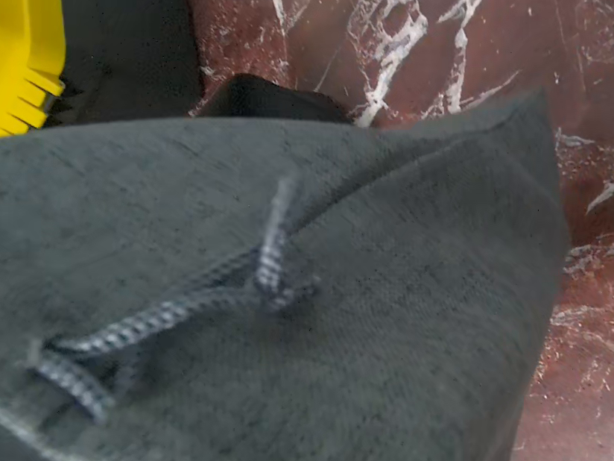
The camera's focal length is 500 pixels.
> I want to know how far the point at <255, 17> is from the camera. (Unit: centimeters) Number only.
52.3
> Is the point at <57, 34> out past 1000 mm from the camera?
No.
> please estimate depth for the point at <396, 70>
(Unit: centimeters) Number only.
37.1
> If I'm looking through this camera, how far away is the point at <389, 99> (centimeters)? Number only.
37.5
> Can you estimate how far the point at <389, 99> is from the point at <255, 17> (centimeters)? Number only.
20.7
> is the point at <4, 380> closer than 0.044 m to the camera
No.
